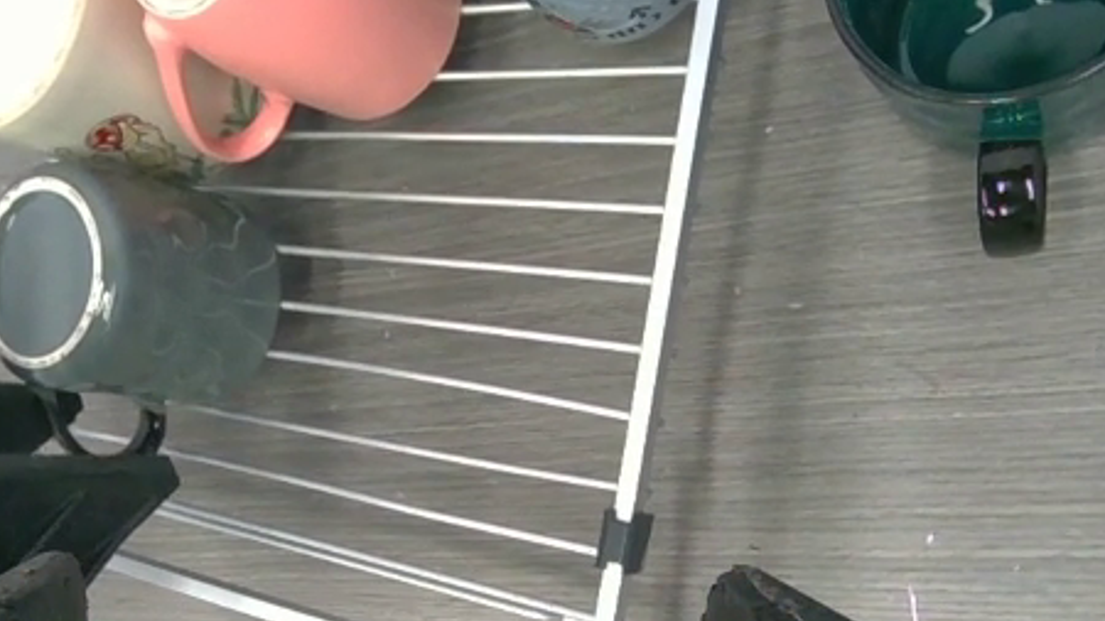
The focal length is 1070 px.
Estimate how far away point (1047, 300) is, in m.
0.333
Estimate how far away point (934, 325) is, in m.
0.351
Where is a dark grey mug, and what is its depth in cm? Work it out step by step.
Position in the image: (126, 261)
Opposite edges: (109, 390), (146, 175)
Size in the image = sqrt((146 - 109)^2 + (390 - 175)^2) = 218 px
Real size ≈ 8.6 cm
Depth = focal length * real size / size in the image = 1070 * 8.6 / 218 = 42.2 cm
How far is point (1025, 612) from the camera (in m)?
0.338
